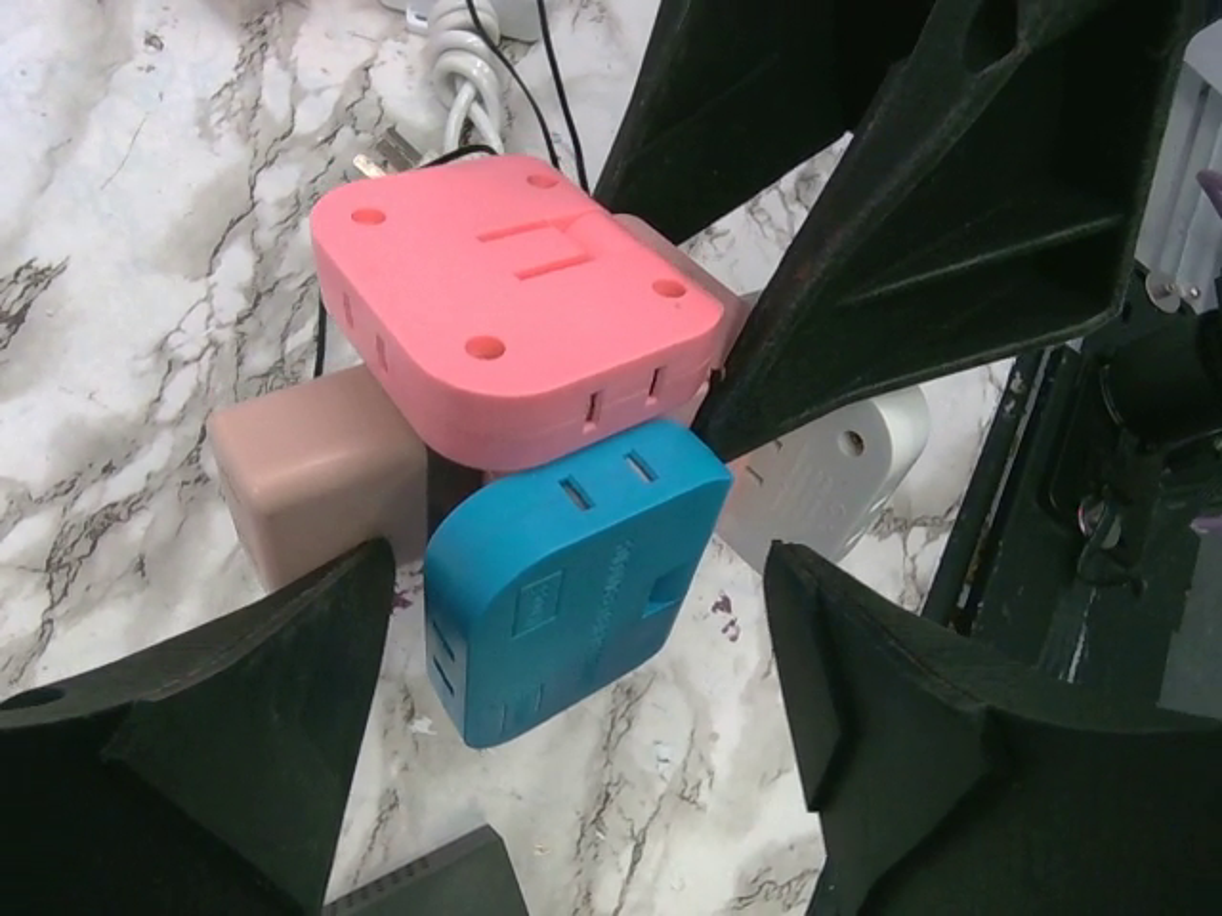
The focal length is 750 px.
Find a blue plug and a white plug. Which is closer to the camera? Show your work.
Blue plug: pixel (558, 573), depth ≈ 11.6 cm
White plug: pixel (812, 487), depth ≈ 17.1 cm
Compare the depths: 11.6 < 17.1
Closer: blue plug
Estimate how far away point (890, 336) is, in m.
0.141
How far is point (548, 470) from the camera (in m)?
0.120
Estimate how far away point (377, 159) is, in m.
0.319
